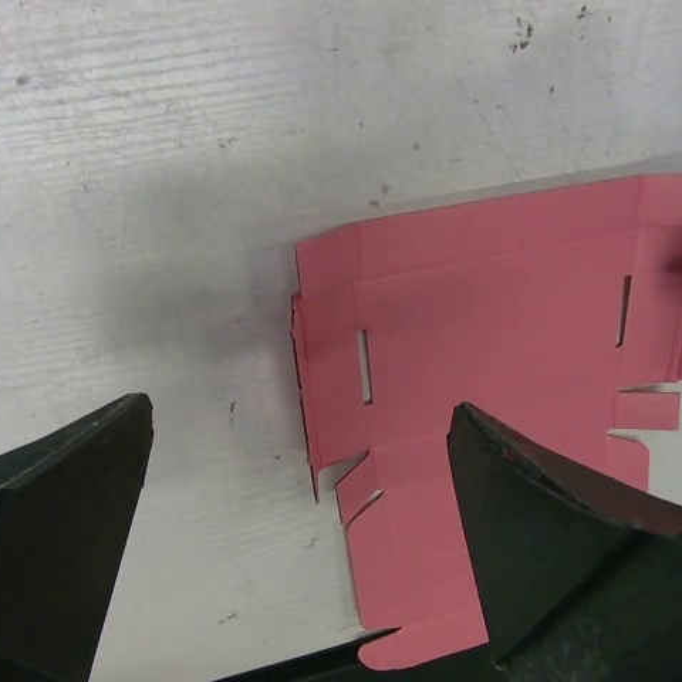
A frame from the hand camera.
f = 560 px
In which direction and by how much should the end effector translate sideways to align with the pink card? (in cm) No need to be exact.
10 to the right
Robot self-check: advance 12cm in gripper direction; still short of the pink card?
No.
